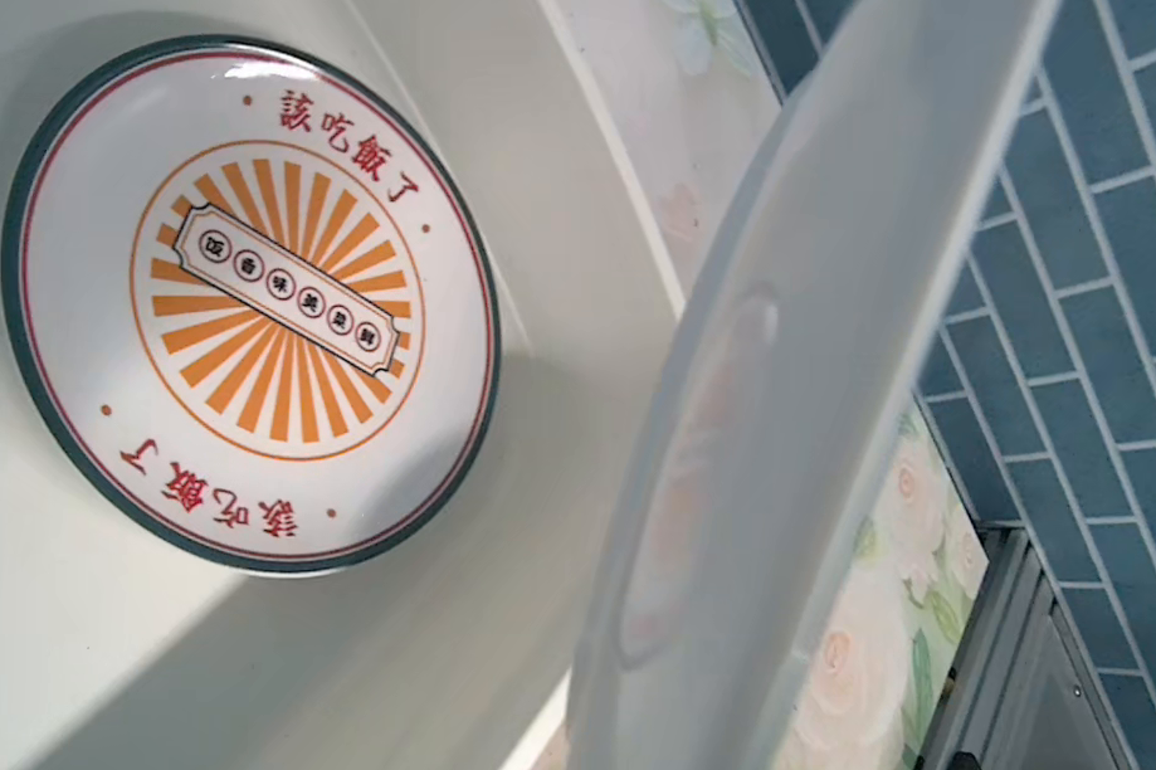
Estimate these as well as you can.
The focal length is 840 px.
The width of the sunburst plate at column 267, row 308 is 0.174 m.
